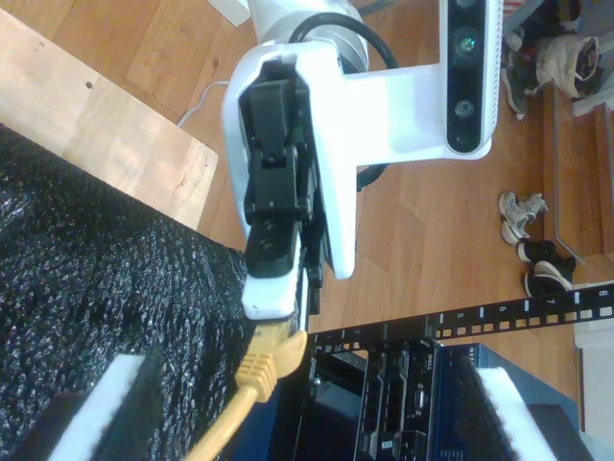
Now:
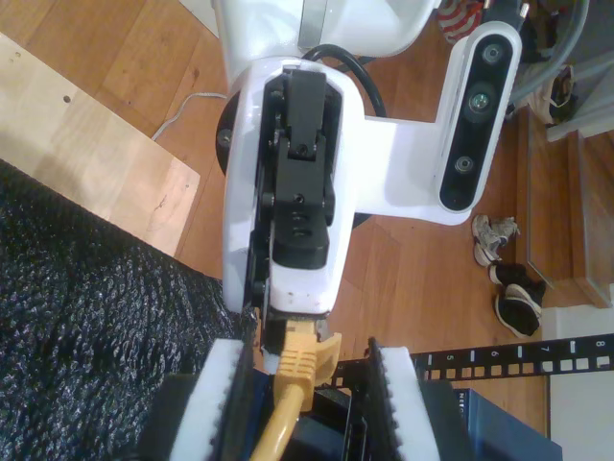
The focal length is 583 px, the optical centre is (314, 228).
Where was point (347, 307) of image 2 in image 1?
[373, 288]
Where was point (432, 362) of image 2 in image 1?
[443, 321]
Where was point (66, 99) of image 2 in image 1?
[89, 85]
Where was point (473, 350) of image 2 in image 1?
[482, 306]
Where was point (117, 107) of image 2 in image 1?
[141, 98]
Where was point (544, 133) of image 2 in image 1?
[570, 107]
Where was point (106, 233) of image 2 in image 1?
[130, 207]
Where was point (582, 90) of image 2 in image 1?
[608, 62]
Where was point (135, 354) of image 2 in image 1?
[162, 319]
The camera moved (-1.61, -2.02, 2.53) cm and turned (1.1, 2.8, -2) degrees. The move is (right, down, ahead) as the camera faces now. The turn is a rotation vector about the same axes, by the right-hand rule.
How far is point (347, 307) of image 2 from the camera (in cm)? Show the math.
In image 1: (373, 288)
Lens distortion: small
Corrected for the turn = (373, 288) rotated by (-1.1, -2.8, 2) degrees = (342, 301)
Shift in y = 301 − 307 = -6 px, too small to triangulate
Estimated depth ≈ 207.6 cm
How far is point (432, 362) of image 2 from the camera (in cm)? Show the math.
In image 1: (443, 321)
Lens distortion: small
Corrected for the turn = (443, 321) rotated by (-1.1, -2.8, 2) degrees = (410, 336)
Shift in y = 336 − 362 = -26 px
Pixels from centre = 336 − 228 = 108 px
Depth = (focal length × move down − pixels from centre × move ahead) / shift = (583 × (-2.02) − 108 × 2.53) / (-26) = (-1177.66 − 273.24) / (-26) = -1450.9 / (-26) = 55.8 cm
